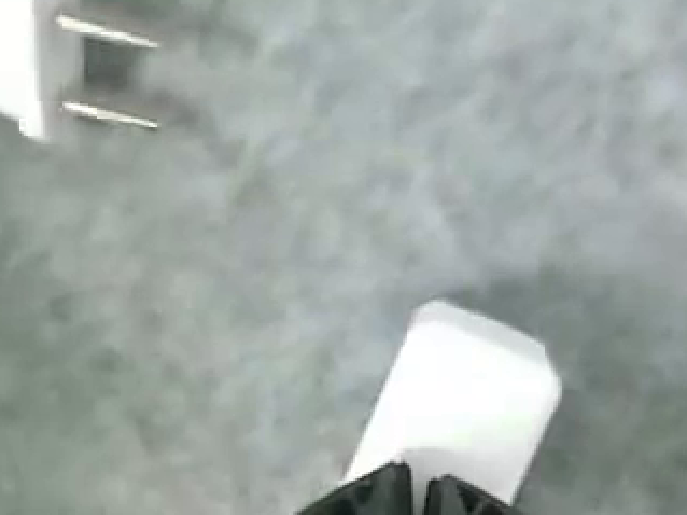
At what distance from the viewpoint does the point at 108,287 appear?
6.46 inches

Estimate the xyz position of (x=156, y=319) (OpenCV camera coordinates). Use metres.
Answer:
(-0.030, 0.010, 0.163)

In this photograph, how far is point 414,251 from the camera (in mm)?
155

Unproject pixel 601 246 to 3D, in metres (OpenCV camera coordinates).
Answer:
(0.040, -0.002, 0.150)

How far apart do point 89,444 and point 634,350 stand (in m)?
0.090

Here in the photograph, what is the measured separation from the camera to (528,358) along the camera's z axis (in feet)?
0.453

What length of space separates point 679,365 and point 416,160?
5.2 centimetres

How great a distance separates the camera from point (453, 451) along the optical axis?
0.139 meters

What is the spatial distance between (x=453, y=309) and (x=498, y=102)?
0.033m

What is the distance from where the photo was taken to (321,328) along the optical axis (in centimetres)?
15.7

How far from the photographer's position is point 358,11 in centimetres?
15.6

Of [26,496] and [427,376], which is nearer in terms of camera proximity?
[427,376]

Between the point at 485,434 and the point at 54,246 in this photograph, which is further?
the point at 54,246

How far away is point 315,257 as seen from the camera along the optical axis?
0.157 metres

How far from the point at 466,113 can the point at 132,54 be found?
5.3 cm

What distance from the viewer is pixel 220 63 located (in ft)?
0.524
